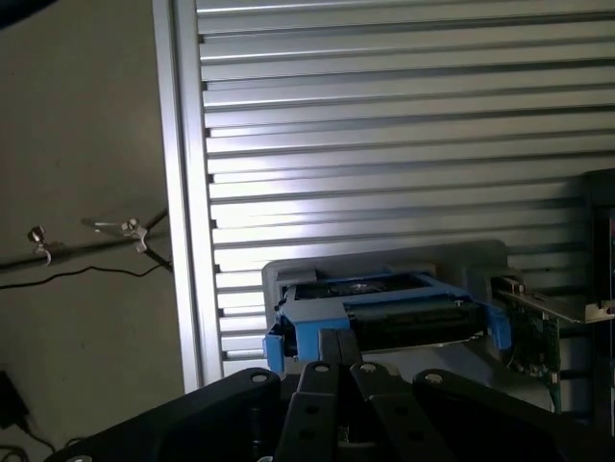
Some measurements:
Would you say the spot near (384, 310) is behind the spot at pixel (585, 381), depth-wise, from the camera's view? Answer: no
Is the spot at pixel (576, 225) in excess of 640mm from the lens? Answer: no
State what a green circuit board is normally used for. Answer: connecting electronic components
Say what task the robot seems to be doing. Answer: handling a computer part
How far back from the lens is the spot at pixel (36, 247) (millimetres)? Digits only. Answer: 527
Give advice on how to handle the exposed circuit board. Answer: hold it by its edges
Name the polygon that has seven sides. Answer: heptagon
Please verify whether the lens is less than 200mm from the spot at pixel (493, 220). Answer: no
